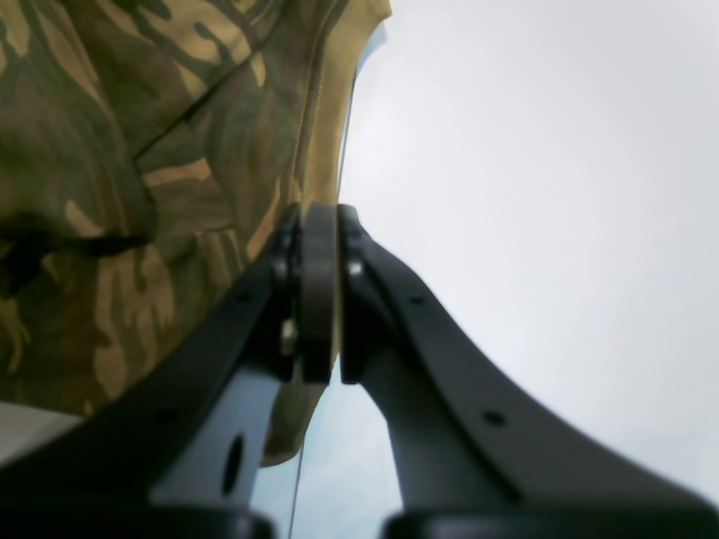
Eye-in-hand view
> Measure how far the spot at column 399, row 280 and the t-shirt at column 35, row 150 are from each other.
18.0 cm
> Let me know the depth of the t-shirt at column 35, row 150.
17.0 cm
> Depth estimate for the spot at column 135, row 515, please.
3.8 cm
